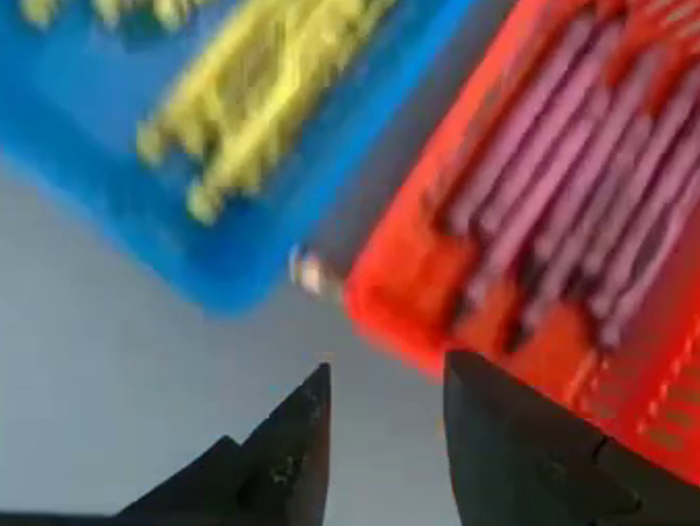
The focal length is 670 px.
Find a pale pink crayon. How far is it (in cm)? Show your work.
Position in the image: (512, 133)
Edges: (450, 231), (588, 12)
Apparent size = √((588 − 450)² + (231 − 12)²) = 259 px
Actual size ≈ 8.1 cm
Depth = focal length × actual size ÷ apparent size = 670 × 8.1 ÷ 259 = 21.0 cm
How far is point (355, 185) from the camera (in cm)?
20.9
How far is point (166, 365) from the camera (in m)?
0.201
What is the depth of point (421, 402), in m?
0.216
